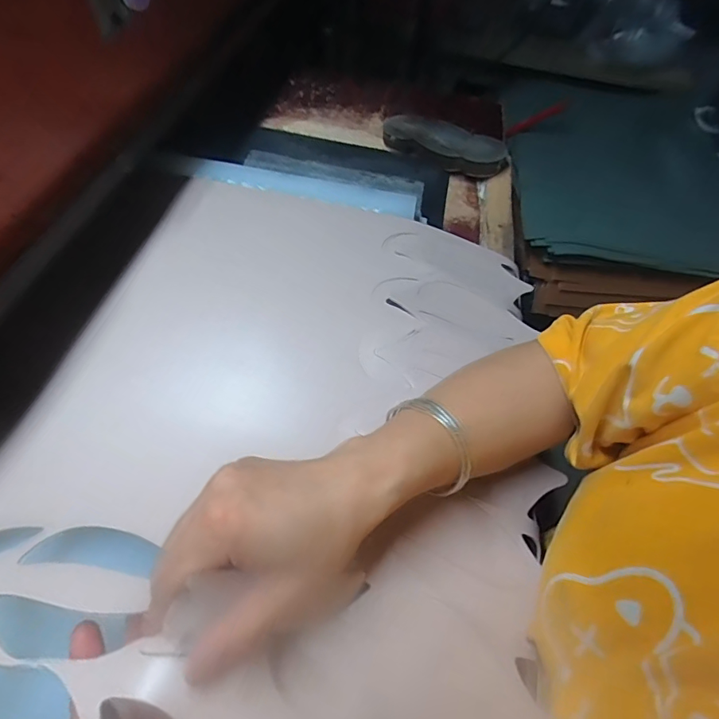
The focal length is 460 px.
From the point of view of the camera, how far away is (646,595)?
20.0 cm

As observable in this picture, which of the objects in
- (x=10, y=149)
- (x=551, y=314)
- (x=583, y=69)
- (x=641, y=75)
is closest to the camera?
(x=10, y=149)

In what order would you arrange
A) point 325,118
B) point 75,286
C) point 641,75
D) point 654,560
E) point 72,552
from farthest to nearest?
point 641,75 → point 325,118 → point 75,286 → point 72,552 → point 654,560

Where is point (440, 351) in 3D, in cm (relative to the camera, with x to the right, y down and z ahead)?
(7.4, -0.8, 42.1)

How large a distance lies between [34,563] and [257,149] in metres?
0.610

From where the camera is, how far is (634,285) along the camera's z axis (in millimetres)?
1086

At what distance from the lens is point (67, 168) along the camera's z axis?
1.271ft

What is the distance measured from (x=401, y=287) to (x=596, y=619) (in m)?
0.322

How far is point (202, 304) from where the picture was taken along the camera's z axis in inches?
21.86

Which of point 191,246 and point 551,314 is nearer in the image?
point 191,246

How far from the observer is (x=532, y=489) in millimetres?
342

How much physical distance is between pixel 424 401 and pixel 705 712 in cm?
17.6

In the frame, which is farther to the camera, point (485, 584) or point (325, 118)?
point (325, 118)

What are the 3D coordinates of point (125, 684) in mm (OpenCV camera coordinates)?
(-101, 141, 198)

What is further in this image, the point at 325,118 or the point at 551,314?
the point at 551,314

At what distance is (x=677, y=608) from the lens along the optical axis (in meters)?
0.188

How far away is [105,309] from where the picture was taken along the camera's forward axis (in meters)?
0.523

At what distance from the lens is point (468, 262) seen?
519 mm

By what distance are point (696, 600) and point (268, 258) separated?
1.577 feet

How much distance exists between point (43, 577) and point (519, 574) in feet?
0.940

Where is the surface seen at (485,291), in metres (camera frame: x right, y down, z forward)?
(0.136, -0.074, 0.496)

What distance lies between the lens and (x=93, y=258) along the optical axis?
50.4 cm

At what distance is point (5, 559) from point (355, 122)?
75.0 centimetres
